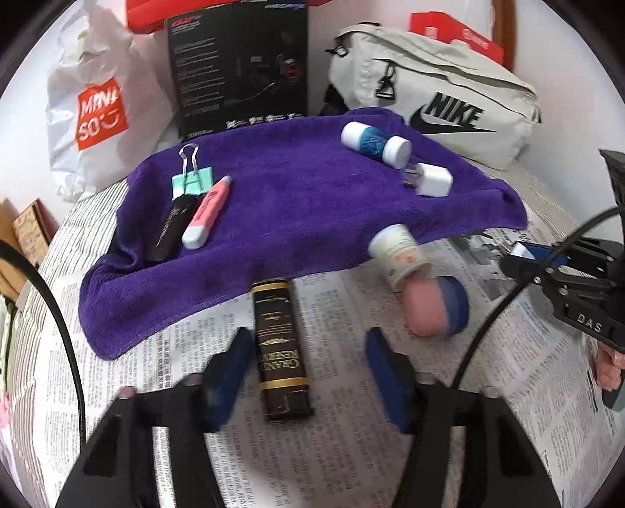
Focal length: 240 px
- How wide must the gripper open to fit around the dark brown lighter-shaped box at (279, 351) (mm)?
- approximately 22 millimeters
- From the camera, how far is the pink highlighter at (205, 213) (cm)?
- approximately 16.9 centimeters
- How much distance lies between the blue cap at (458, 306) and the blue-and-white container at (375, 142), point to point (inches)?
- approximately 7.6 inches
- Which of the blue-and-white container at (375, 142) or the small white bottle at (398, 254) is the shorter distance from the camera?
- the small white bottle
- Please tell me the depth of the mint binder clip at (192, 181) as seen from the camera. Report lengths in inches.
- approximately 7.8 inches
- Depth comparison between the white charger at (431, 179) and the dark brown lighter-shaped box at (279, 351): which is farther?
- the white charger
